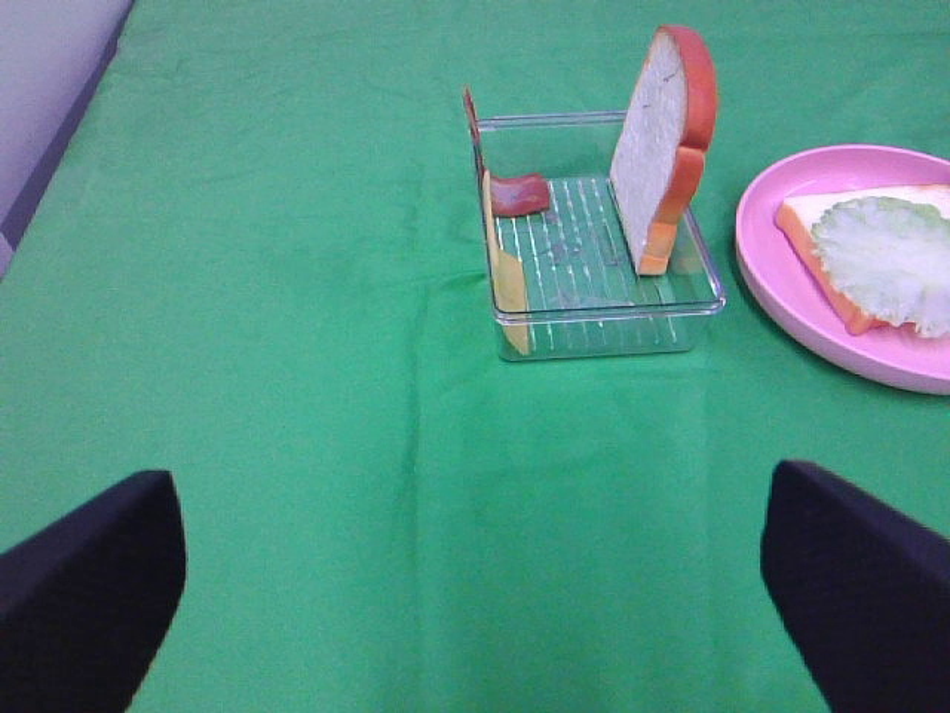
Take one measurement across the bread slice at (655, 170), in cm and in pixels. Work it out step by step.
Real size ≈ 13.8 cm
Edge pixels: (631, 250), (698, 35)
Apparent size = √((698 - 631)² + (250 - 35)²) = 225 px
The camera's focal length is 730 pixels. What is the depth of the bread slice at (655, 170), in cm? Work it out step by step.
Depth = focal length × real size / apparent size = 730 × 13.8 / 225 = 44.8 cm
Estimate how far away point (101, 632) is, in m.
0.096
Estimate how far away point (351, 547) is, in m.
0.370
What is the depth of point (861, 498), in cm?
10.3
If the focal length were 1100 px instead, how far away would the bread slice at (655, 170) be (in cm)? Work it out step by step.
Depth = focal length × real size / apparent size = 1100 × 13.8 / 225 = 67.5 cm
